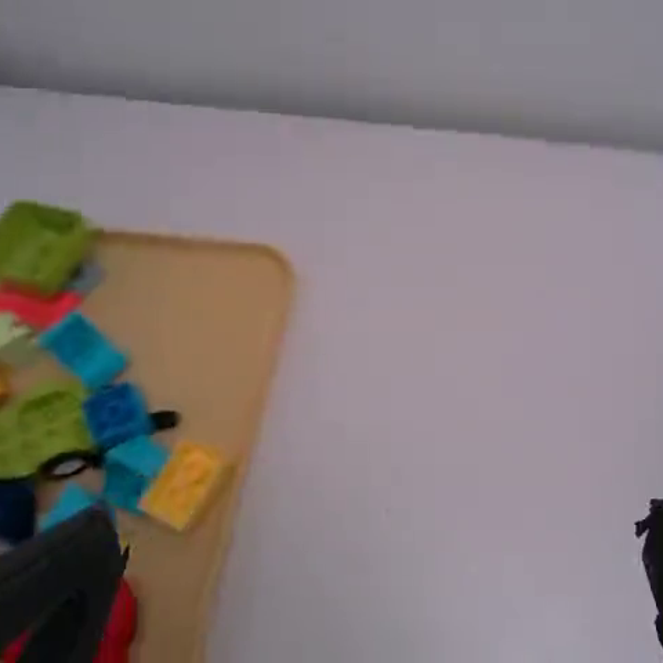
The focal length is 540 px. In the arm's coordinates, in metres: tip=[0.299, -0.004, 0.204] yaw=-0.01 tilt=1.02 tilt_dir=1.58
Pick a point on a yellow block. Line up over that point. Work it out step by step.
Yellow block: at (184, 488)
Where the gripper would land: (396, 629)
Gap right in the image: about -0.124 m
Gap up in the image: about 0.073 m
Image right, in the arm's axes = (cos(yaw), sin(yaw)) = (cos(-0.01), sin(-0.01)) = (1.000, -0.010)
Image up, in the arm's axes = (-sin(yaw), cos(yaw)) = (0.010, 1.000)
Move = gap right * image right + gap up * image up = -0.124 * (1.000, -0.010) + 0.073 * (0.010, 1.000) = (-0.123, 0.074) m
New position = tip + move = (0.299, -0.004) + (-0.123, 0.074) = (0.176, 0.070) m
Distance to move = sqrt((-0.123)^2 + 0.074^2) = 0.144 m
Lined up to begin with (within 0.02 m)? 0.144 >= 0.02, so no
